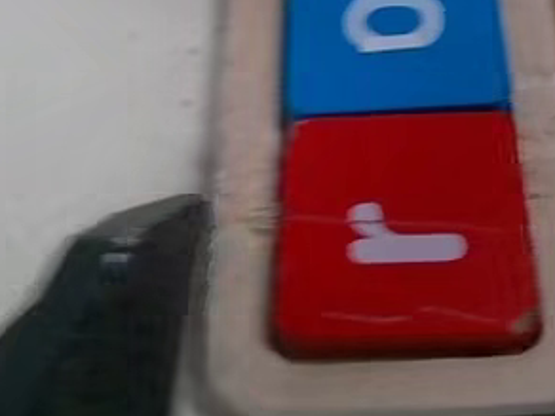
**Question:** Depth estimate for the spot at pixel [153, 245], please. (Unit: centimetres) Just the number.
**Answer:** 8.6

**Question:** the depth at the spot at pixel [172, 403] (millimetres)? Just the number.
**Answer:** 92

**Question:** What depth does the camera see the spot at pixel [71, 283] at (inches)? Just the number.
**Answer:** 3.0

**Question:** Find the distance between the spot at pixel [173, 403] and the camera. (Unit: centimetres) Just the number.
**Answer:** 9.3

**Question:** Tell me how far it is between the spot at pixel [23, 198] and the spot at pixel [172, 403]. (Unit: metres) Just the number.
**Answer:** 0.042

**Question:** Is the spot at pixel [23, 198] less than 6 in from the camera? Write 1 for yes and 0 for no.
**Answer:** 1

